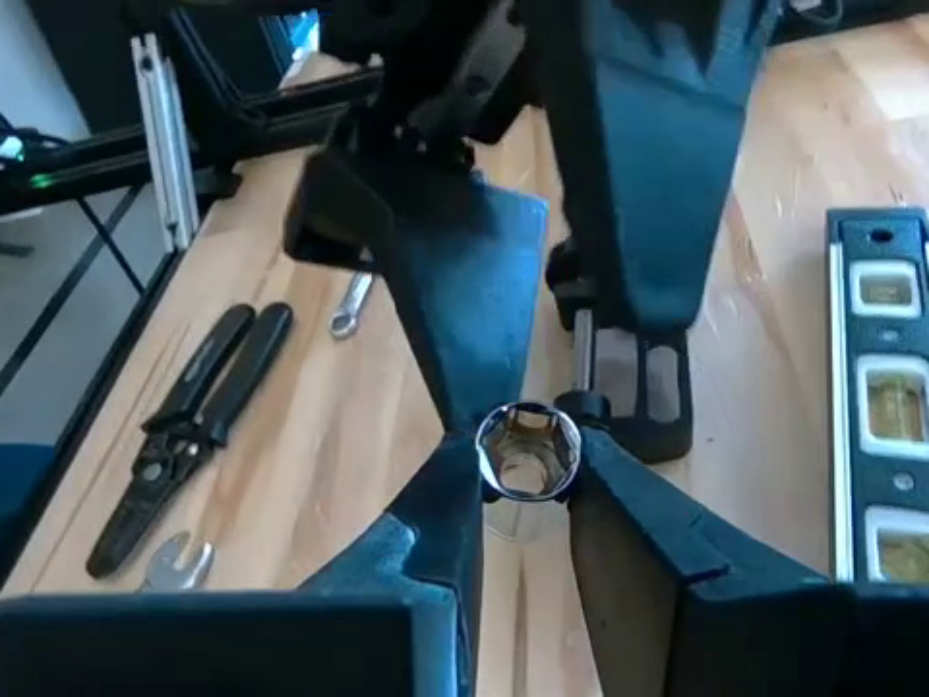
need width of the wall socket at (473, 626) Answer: not in the image
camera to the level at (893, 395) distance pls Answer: ~22.4 centimetres
